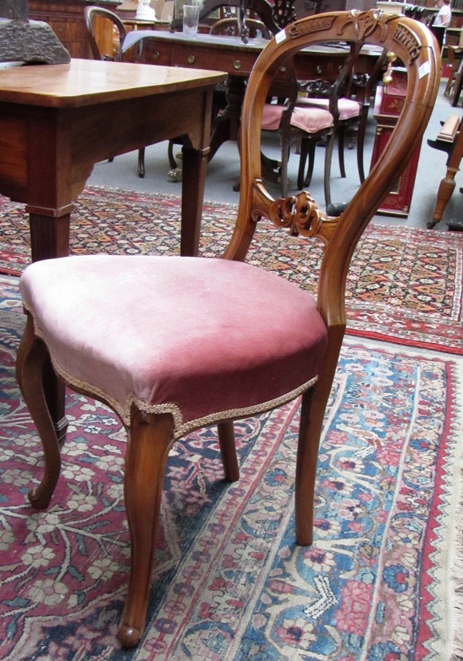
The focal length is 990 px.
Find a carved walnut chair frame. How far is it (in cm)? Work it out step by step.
Location: (332, 292)
Edges: (119, 634), (406, 19)
Apparent span = sqrt((406 - 119)**2 + (634 - 19)**2) = 679 px
Physical span ~ 109.0 cm
Distance from the camera = focal length * physical span / apparent span = 990 * 109.0 / 679 = 158.9 cm
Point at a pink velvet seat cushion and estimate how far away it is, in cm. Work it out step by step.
Location: (176, 332)
Edges: (25, 305), (321, 355)
Apparent span = sqrt((321 - 25)**2 + (355 - 305)**2) = 300 px
Physical span ~ 44.6 cm
Distance from the camera = focal length * physical span / apparent span = 990 * 44.6 / 300 = 147.2 cm
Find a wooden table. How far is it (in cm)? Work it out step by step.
Location: (236, 65)
Edges: (124, 49), (370, 71)
Apparent span = sqrt((370 - 124)**2 + (71 - 49)**2) = 247 px
Physical span ~ 96.9 cm
Distance from the camera = focal length * physical span / apparent span = 990 * 96.9 / 247 = 388.4 cm
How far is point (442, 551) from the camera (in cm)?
175.3
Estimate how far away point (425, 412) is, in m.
2.223
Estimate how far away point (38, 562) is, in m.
1.648
